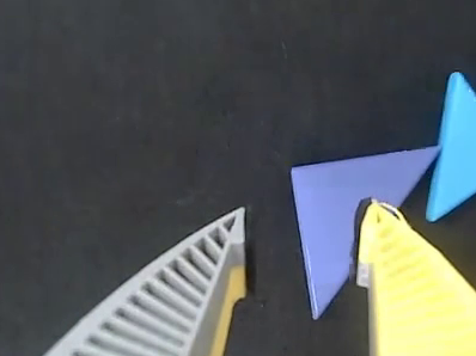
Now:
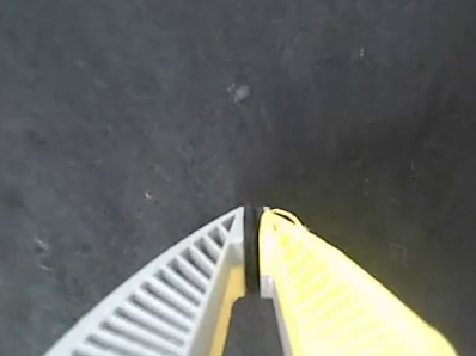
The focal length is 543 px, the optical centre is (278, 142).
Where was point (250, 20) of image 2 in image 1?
hidden
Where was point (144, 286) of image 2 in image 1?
on the gripper
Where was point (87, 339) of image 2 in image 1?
on the gripper
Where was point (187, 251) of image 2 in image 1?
on the gripper
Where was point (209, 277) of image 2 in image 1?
on the gripper
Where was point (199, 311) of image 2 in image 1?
on the gripper
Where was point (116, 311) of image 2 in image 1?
on the gripper
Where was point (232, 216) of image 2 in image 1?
on the gripper
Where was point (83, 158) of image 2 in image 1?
out of view
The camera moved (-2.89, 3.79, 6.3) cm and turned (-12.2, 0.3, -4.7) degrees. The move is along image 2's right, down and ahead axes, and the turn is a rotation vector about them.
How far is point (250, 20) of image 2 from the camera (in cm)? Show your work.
In image 1: hidden, so can't triangulate
Estimated depth: about 12.5 cm
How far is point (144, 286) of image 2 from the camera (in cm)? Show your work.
In image 1: it moves with the camera, so can't triangulate
Estimated depth: about 9.8 cm
